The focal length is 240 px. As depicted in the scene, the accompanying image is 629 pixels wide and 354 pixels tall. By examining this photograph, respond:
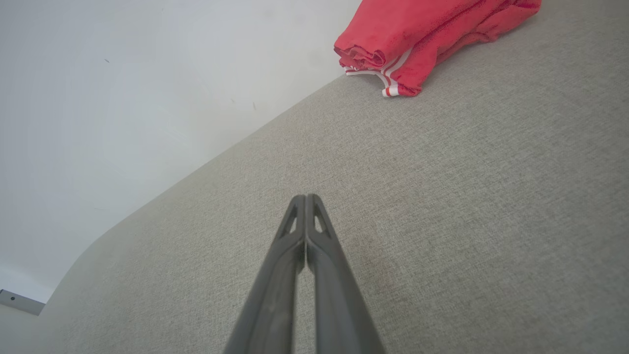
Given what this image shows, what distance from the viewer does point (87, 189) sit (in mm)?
668

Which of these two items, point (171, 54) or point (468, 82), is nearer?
point (468, 82)

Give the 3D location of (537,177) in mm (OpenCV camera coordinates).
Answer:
(132, 1, 139)

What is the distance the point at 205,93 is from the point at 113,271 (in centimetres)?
40.0

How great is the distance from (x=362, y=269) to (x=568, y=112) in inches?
6.78

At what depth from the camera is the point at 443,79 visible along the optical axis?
0.791ft

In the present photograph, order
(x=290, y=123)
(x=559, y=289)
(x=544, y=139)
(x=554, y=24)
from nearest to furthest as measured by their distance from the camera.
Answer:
(x=559, y=289) → (x=544, y=139) → (x=554, y=24) → (x=290, y=123)

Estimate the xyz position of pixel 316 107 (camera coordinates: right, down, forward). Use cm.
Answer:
(0.4, -10.1, 35.5)

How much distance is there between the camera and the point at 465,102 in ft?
0.673

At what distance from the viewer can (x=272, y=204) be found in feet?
0.799

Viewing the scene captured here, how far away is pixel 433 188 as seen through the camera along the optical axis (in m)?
0.168

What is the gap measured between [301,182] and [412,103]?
0.444 feet

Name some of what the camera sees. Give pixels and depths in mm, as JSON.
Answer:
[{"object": "jersey", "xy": [417, 30], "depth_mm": 226}]

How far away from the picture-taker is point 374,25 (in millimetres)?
292

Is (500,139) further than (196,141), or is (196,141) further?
(196,141)

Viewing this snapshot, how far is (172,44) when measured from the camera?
493 millimetres

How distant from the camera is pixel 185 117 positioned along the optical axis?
1.923 ft

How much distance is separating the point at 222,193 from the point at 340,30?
0.435m
